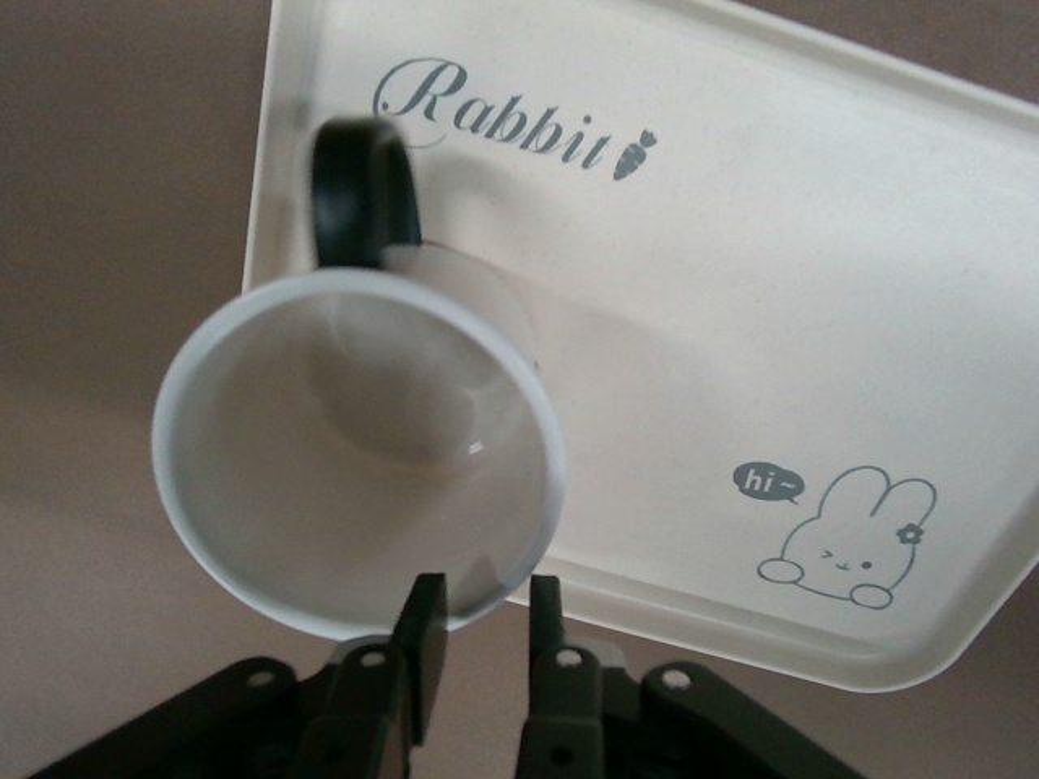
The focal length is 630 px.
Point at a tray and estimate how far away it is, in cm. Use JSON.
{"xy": [758, 226], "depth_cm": 20.0}
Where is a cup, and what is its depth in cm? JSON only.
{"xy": [359, 438], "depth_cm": 23.0}
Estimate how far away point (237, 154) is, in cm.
20.3
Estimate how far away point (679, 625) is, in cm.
26.8
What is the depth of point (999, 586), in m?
0.247
